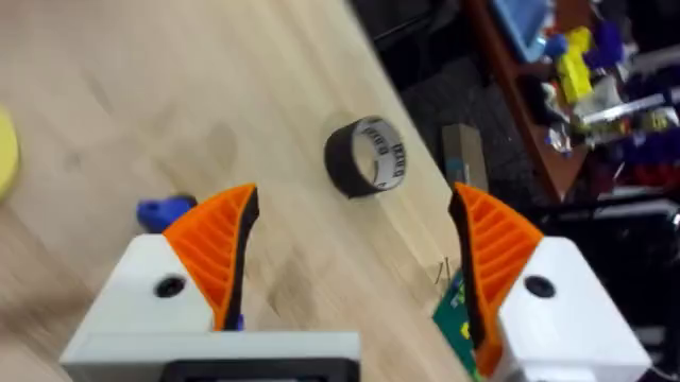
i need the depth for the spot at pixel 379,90 20.6 inches
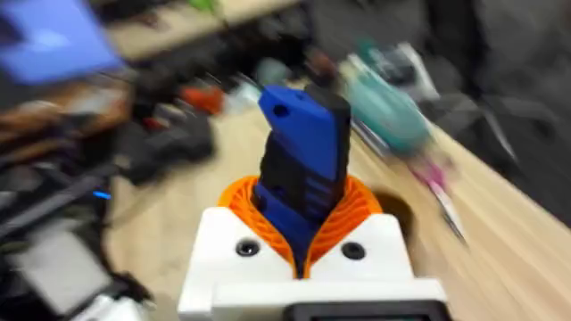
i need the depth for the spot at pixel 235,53 105.5 inches
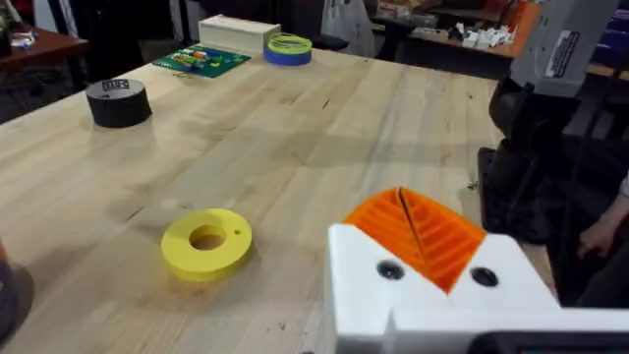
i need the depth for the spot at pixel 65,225 15.2 inches
